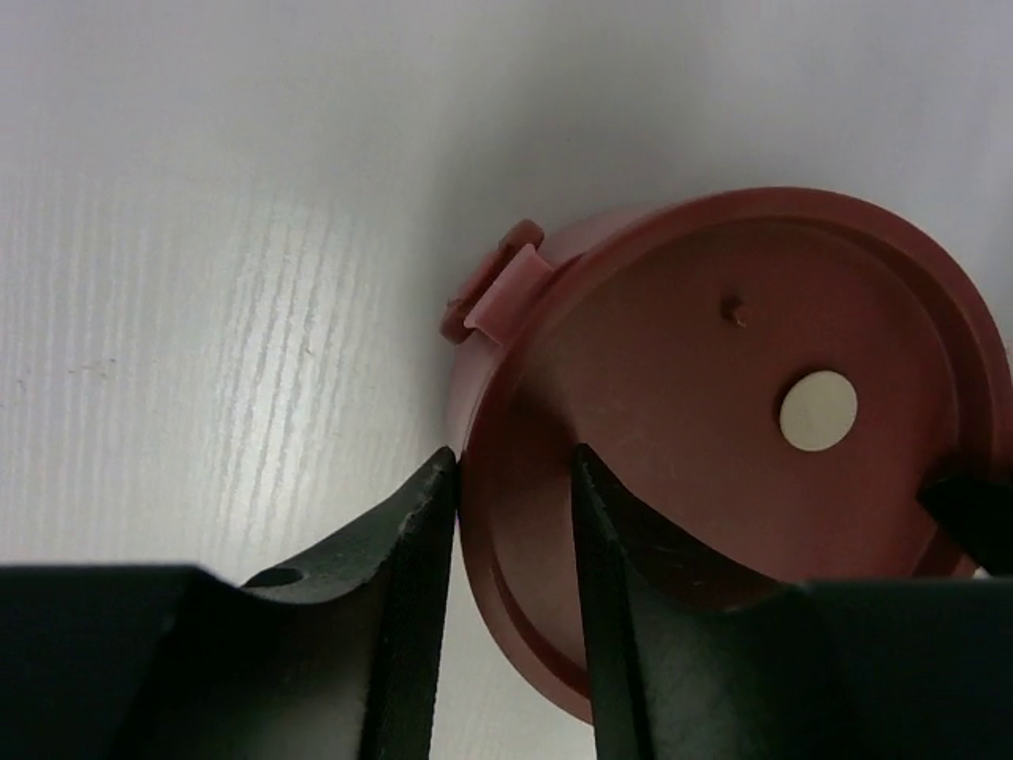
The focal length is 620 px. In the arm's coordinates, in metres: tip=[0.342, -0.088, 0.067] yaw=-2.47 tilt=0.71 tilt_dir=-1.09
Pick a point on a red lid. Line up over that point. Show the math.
Red lid: pixel (659, 352)
Going straight down, the gripper lands at: (508, 459)
Gap right in the image ~ 0.036 m
Gap up in the image ~ 0.025 m
Image right, in the arm's axes = (cos(yaw), sin(yaw)) = (cos(-2.47), sin(-2.47)) = (-0.783, -0.622)
Image up, in the arm's axes = (-sin(yaw), cos(yaw)) = (0.622, -0.783)
Move = gap right * image right + gap up * image up = 0.036 * (-0.783, -0.622) + 0.025 * (0.622, -0.783) = (-0.013, -0.042) m
New position = tip + move = (0.342, -0.088) + (-0.013, -0.042) = (0.329, -0.130) m
Distance to move = sqrt((-0.013)**2 + (-0.042)**2) = 0.044 m
Lined up before the move (within 0.02 m)? 0.044 >= 0.02, so no
